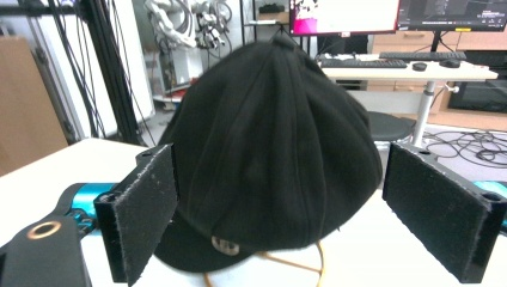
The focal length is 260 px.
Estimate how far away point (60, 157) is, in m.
0.630
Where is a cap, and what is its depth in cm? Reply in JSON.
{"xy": [272, 148], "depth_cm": 18.5}
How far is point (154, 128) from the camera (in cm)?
239.6
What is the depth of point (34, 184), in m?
0.524
